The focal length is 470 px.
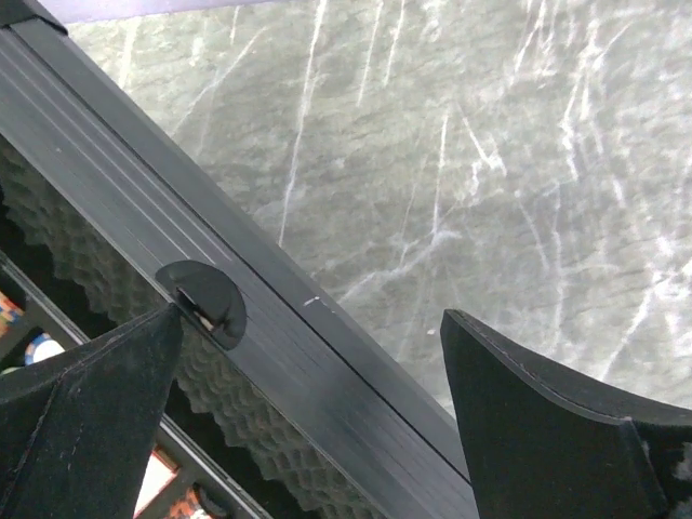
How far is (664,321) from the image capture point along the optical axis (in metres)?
0.374

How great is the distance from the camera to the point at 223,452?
0.316 meters

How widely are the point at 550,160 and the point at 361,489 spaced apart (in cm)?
30.8

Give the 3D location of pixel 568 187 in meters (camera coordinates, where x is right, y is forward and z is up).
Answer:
(0.172, 0.370, 0.056)

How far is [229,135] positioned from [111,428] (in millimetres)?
302

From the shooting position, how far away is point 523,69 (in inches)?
14.46

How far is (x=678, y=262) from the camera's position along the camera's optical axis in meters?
0.372

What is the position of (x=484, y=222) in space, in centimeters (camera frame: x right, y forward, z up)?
(10.8, 37.0, 2.9)

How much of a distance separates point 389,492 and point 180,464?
22.0cm

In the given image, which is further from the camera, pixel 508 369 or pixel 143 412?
pixel 143 412

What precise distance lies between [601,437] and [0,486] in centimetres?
8.5

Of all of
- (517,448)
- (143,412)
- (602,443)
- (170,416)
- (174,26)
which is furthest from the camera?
(174,26)

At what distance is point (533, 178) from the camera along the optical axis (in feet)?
1.213

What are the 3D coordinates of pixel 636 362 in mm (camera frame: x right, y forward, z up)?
(227, 374, -81)

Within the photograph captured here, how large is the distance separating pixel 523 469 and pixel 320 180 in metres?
0.303

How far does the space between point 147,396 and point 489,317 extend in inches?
11.88

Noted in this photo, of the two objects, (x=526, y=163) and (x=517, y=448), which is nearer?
(x=517, y=448)

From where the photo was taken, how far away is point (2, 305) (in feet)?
1.008

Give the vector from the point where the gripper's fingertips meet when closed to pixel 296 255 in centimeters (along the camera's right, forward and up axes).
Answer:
(-2.7, 22.1, 2.1)

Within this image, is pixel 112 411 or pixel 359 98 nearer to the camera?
pixel 112 411

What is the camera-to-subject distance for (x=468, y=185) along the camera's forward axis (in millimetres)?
369

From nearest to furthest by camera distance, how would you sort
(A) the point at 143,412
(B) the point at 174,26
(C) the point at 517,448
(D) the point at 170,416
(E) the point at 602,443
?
1. (E) the point at 602,443
2. (C) the point at 517,448
3. (A) the point at 143,412
4. (D) the point at 170,416
5. (B) the point at 174,26

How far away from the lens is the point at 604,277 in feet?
1.221

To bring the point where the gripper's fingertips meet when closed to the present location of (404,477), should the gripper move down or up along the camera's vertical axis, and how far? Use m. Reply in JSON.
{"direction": "down", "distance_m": 0.054}

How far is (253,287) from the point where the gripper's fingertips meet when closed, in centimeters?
2.3

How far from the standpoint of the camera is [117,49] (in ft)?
1.195

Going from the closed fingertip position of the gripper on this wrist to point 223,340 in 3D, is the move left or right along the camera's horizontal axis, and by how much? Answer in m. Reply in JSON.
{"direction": "left", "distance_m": 0.027}
